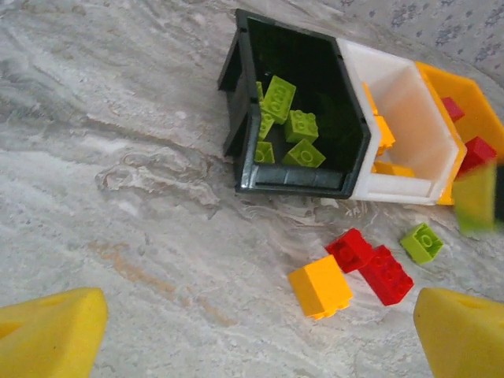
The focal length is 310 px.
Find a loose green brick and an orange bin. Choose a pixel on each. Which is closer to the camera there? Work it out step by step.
Loose green brick: pixel (420, 242), depth ~ 32.8 cm
Orange bin: pixel (472, 94), depth ~ 42.9 cm
Depths: 32.8 < 42.9
Closer: loose green brick
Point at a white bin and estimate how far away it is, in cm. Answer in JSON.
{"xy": [398, 187], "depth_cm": 32.6}
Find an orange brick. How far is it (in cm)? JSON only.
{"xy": [320, 287], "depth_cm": 24.6}
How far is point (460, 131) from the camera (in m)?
0.43
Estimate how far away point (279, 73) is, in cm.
37.5
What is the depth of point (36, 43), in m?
0.29
